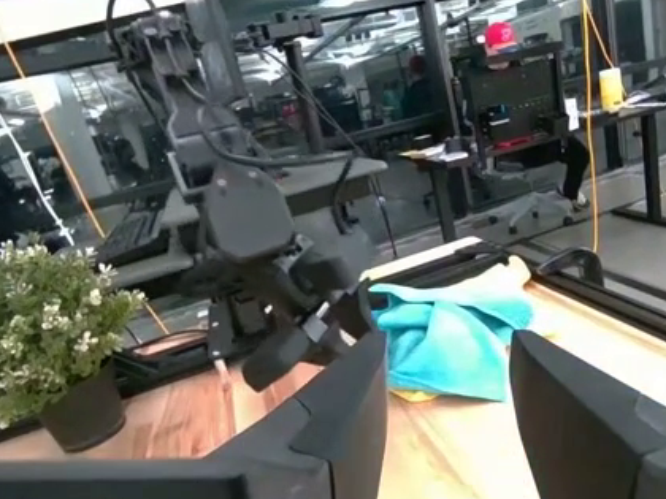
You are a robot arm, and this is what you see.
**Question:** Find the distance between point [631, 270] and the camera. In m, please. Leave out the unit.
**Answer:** 2.546

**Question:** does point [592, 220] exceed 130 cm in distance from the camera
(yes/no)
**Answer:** Yes.

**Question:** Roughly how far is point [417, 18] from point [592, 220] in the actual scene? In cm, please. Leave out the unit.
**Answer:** 177.7

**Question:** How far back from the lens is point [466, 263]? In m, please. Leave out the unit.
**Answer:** 0.757

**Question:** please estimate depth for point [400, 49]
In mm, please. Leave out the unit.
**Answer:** 3306

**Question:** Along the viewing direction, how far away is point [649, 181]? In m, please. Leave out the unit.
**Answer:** 3.030

